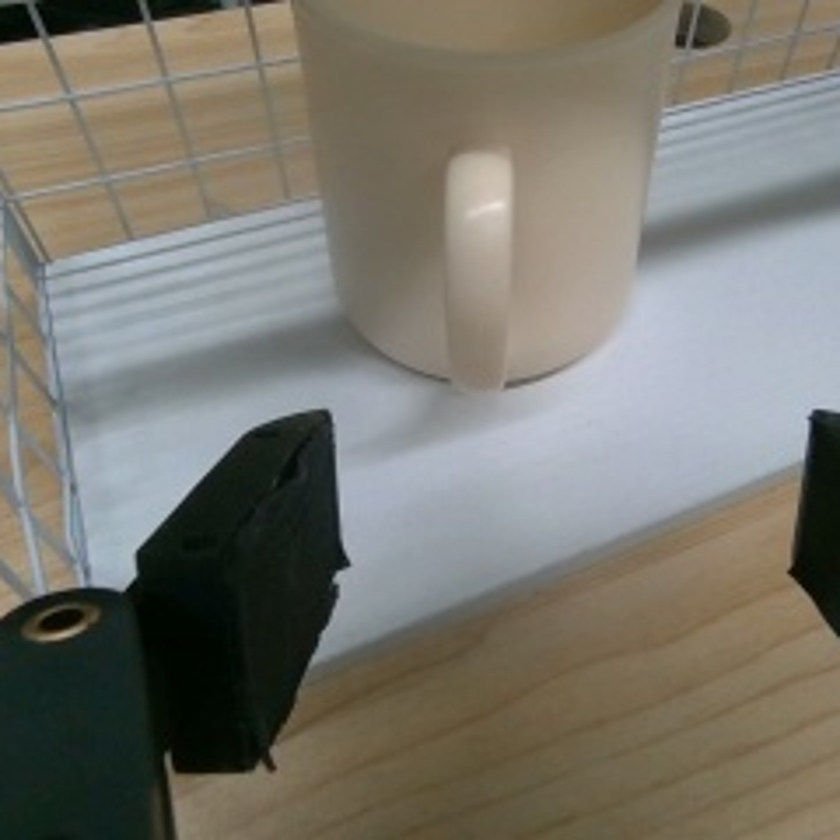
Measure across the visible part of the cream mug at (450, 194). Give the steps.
Real size ≈ 7.5 cm
Opposite edges: (320, 194), (642, 194)
Apparent size = 642 - 320 = 322 px
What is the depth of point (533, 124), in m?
0.142
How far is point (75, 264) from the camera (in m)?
0.229
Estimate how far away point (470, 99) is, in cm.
13.7
